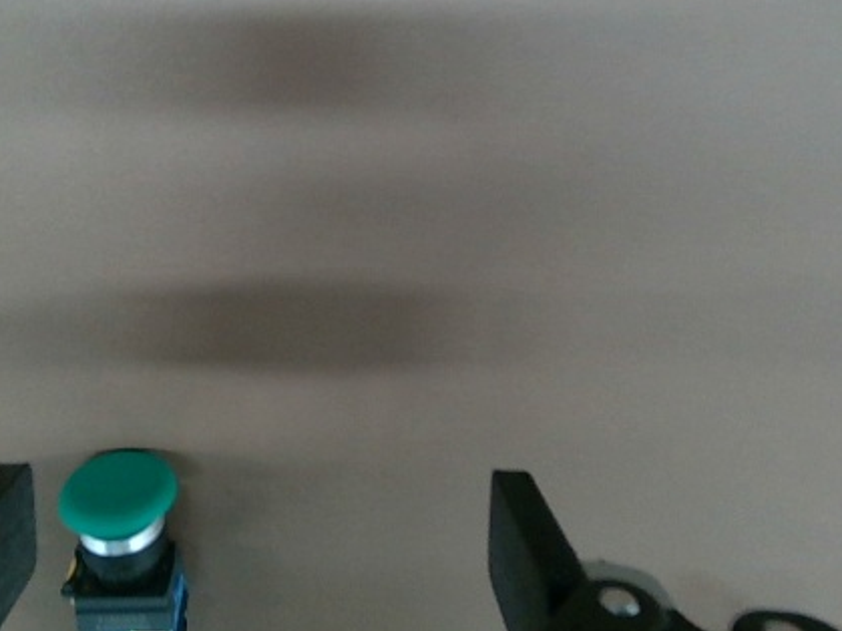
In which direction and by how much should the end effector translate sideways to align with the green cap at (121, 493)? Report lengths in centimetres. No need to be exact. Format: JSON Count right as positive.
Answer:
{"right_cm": -5}
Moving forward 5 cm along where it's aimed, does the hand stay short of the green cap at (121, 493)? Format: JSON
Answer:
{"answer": true}
